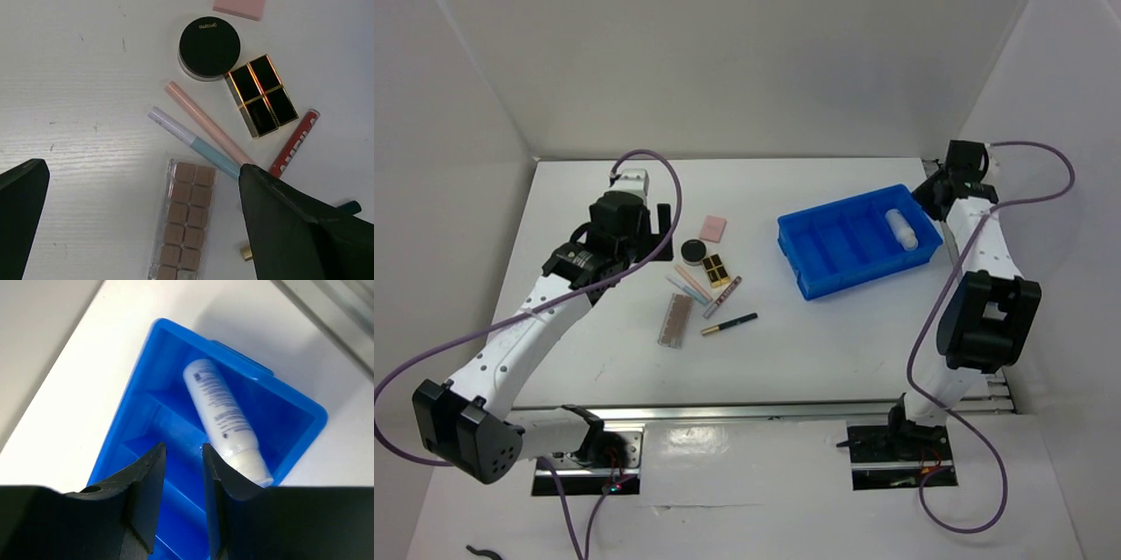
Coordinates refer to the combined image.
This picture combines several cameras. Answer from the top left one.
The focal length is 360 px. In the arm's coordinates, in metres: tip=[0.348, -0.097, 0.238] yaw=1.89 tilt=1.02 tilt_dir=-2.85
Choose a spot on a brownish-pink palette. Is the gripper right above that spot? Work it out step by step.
Brownish-pink palette: at (183, 224)
Where the gripper would land: (142, 175)
Error right in the picture ≈ 0.042 m
Error up in the picture ≈ -0.049 m
Picture right, in the arm's axes = (cos(yaw), sin(yaw)) = (cos(1.89), sin(1.89)) = (-0.314, 0.949)
Picture up, in the arm's axes = (-sin(yaw), cos(yaw)) = (-0.949, -0.314)
Move = error right × picture right + error up × picture up = 0.042 × (-0.314, 0.949) + (-0.049) × (-0.949, -0.314) = (0.033, 0.055) m
Goal = tip + move = (0.348, -0.097) + (0.033, 0.055) = (0.381, -0.042) m
Length of the move = √(0.033² + 0.055²) = 0.064 m
Lined up (within 0.02 m)? 0.064 ≥ 0.02, so no
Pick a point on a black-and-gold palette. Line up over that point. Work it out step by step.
Black-and-gold palette: at (263, 93)
Where the gripper would land: (142, 175)
Error right in the picture ≈ 0.122 m
Error up in the picture ≈ 0.082 m
Picture right, in the arm's axes = (cos(yaw), sin(yaw)) = (cos(1.89), sin(1.89)) = (-0.314, 0.949)
Picture up, in the arm's axes = (-sin(yaw), cos(yaw)) = (-0.949, -0.314)
Move = error right × picture right + error up × picture up = 0.122 × (-0.314, 0.949) + 0.082 × (-0.949, -0.314) = (-0.116, 0.090) m
Goal = tip + move = (0.348, -0.097) + (-0.116, 0.090) = (0.232, -0.007) m
Length of the move = √((-0.116)² + 0.090²) = 0.147 m
Lined up before moving (within 0.02 m)? 0.147 ≥ 0.02, so no
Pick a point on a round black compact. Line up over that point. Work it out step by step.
Round black compact: at (209, 47)
Where the gripper would land: (142, 175)
Error right in the picture ≈ 0.066 m
Error up in the picture ≈ 0.128 m
Picture right, in the arm's axes = (cos(yaw), sin(yaw)) = (cos(1.89), sin(1.89)) = (-0.314, 0.949)
Picture up, in the arm's axes = (-sin(yaw), cos(yaw)) = (-0.949, -0.314)
Move = error right × picture right + error up × picture up = 0.066 × (-0.314, 0.949) + 0.128 × (-0.949, -0.314) = (-0.142, 0.022) m
Goal = tip + move = (0.348, -0.097) + (-0.142, 0.022) = (0.206, -0.075) m
Length of the move = √((-0.142)² + 0.022²) = 0.144 m
Lined up before moving (within 0.02 m)? 0.144 ≥ 0.02, so no
